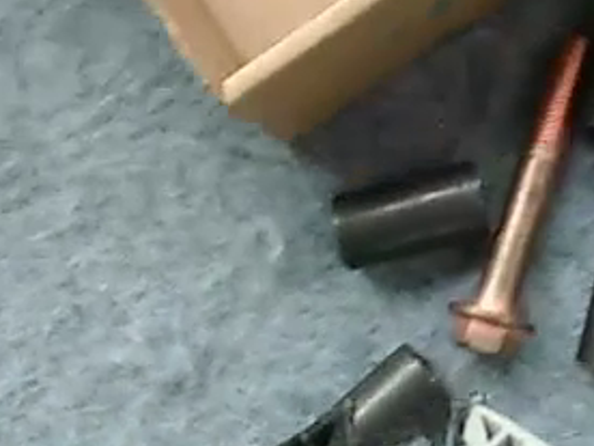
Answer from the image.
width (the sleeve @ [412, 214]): 1.8 cm
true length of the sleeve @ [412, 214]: 3.4 cm
